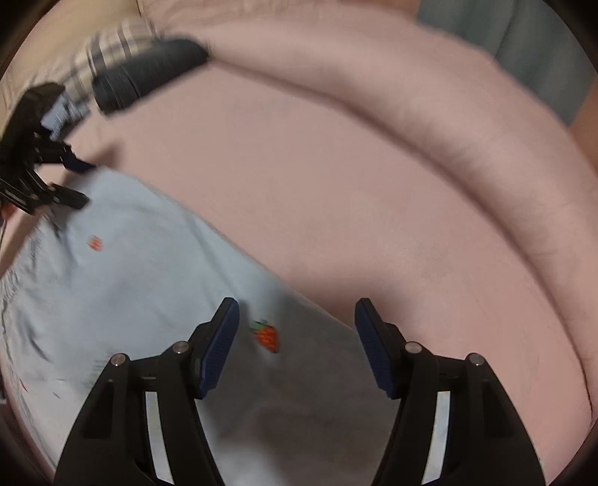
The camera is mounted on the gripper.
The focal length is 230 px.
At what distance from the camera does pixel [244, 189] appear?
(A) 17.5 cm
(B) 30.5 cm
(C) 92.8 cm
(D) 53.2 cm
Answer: (A) 17.5 cm
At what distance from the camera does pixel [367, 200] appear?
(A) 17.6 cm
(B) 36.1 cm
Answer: (A) 17.6 cm
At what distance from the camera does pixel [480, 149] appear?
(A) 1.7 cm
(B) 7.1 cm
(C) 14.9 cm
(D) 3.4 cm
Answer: (C) 14.9 cm
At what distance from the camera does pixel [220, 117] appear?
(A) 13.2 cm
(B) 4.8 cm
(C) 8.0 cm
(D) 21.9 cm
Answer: (D) 21.9 cm
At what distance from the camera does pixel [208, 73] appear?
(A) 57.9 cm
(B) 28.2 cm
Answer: (B) 28.2 cm
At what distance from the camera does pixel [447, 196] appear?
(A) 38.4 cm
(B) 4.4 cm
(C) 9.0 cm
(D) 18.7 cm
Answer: (D) 18.7 cm
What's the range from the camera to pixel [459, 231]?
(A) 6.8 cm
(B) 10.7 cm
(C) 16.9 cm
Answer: (C) 16.9 cm
